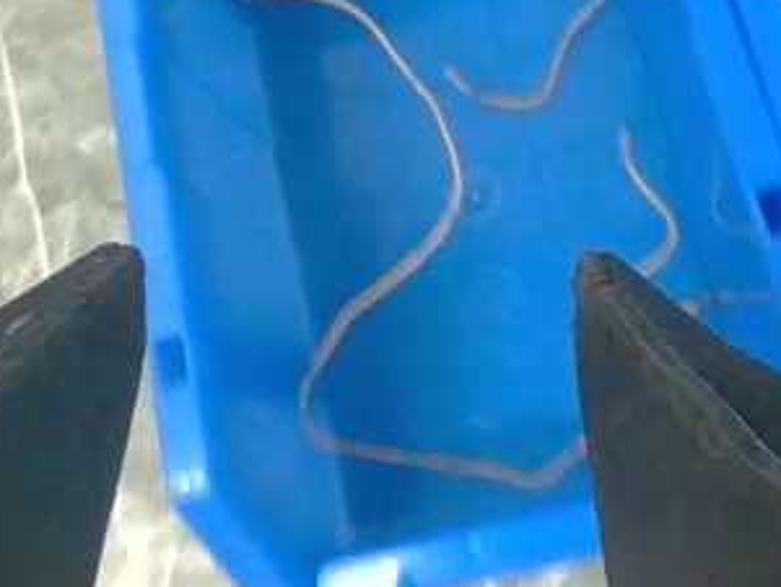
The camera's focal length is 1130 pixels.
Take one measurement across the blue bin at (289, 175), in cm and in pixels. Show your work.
Actual size ~ 14.8 cm
Edge pixels: (133, 217), (735, 29)
Size in the image = sqrt((735 - 133)**2 + (217 - 29)**2) = 631 px
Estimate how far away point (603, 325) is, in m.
0.126
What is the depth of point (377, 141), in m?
0.381
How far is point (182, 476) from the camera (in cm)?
25.1
